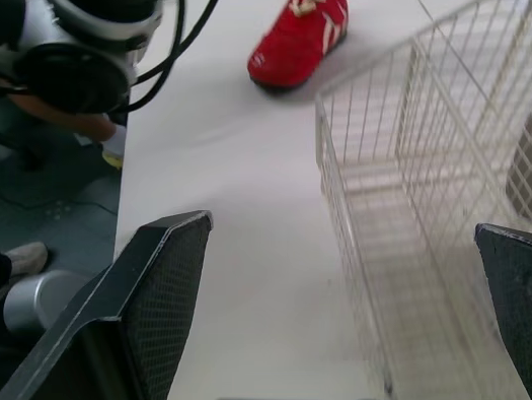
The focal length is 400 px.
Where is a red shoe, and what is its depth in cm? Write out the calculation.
Pixel: (309, 28)
Edges: (277, 20), (333, 49)
Span in the image = sqrt((333 - 277)^2 + (49 - 20)^2) = 63 px
Physical span: about 7.3 cm
Depth = focal length * physical span / span in the image = 400 * 7.3 / 63 = 46.3 cm
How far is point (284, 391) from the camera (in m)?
0.252
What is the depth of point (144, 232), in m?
0.076
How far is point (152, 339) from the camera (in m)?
0.067
